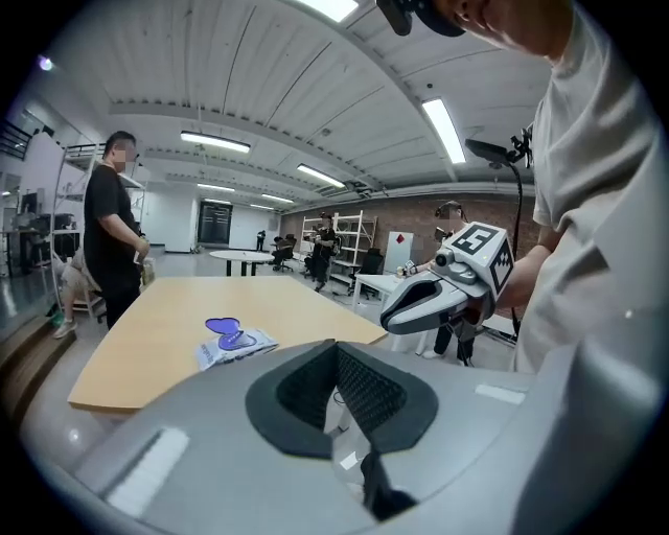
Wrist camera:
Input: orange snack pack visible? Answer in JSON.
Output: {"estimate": false}
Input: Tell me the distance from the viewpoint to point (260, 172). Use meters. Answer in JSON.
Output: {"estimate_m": 3.86}
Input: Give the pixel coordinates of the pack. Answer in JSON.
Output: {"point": [234, 342]}
